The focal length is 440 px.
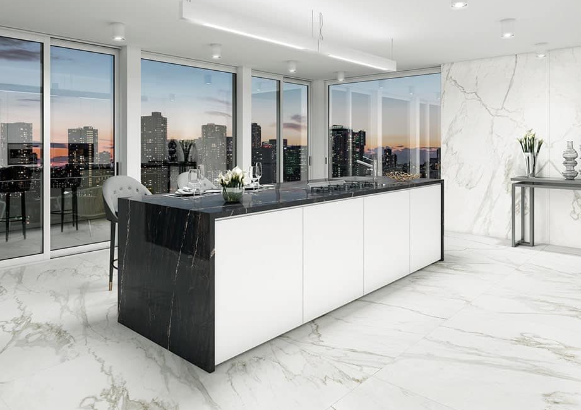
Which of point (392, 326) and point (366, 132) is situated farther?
point (366, 132)

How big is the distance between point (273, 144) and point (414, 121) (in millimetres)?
2451

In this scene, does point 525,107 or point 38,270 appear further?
point 525,107

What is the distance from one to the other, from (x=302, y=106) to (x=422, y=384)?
6.78m

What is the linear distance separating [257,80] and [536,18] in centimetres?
434

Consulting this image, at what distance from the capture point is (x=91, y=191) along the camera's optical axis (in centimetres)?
546

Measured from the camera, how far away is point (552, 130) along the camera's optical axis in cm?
576

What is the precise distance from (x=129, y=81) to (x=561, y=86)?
5.47 meters

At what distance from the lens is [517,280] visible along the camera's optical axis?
4.17 metres

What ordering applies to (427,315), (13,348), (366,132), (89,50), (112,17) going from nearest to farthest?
(13,348) < (427,315) < (112,17) < (89,50) < (366,132)

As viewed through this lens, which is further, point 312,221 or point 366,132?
point 366,132

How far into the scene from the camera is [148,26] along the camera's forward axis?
4626 mm

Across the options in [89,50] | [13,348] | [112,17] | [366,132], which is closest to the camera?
[13,348]

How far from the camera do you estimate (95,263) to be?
4825 mm

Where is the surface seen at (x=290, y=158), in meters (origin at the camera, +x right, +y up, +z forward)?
(0.01, 0.87, 8.31)

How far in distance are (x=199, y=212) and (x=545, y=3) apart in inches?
141

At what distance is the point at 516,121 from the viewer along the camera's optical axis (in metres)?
6.07

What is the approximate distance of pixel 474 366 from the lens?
2.49m

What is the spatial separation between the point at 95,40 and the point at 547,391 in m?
5.45

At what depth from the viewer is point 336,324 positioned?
122 inches

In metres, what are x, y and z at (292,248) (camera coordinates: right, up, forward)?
(0.01, -0.29, 2.88)

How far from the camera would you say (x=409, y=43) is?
17.7 ft

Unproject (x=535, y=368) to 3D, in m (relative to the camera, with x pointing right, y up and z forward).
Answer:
(1.37, -0.91, 2.45)
